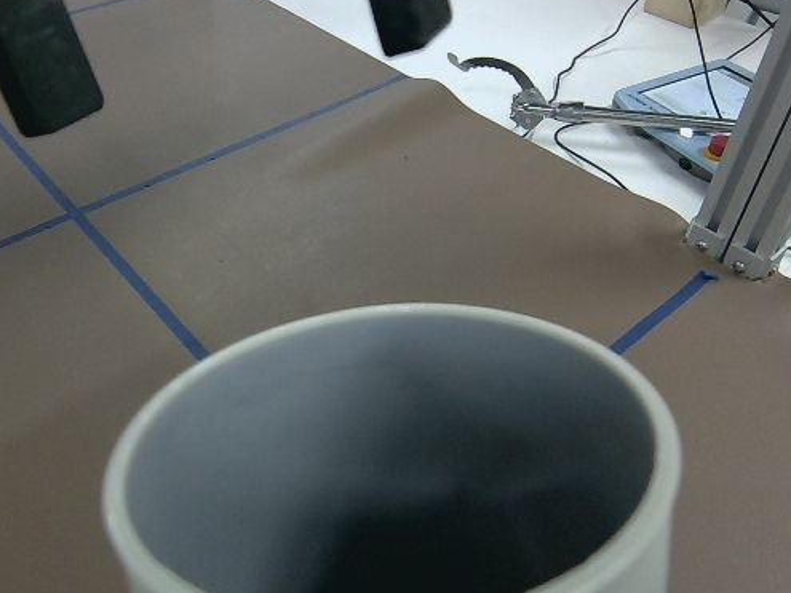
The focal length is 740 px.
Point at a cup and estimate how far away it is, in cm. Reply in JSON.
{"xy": [406, 472], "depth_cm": 13.5}
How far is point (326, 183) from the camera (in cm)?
68.1
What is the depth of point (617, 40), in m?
1.130
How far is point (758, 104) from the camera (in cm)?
51.5
